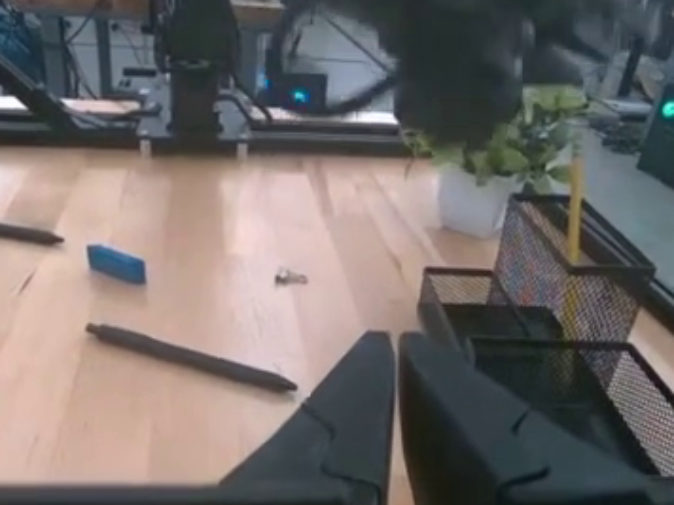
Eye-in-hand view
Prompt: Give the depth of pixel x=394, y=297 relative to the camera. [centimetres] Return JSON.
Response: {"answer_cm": 47.8}

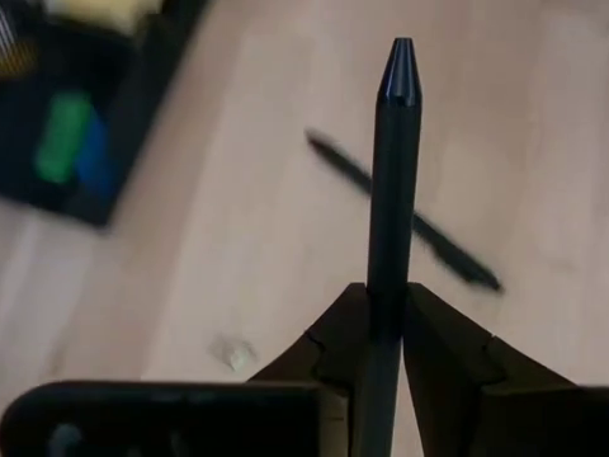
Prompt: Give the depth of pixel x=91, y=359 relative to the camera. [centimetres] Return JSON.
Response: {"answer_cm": 24.5}

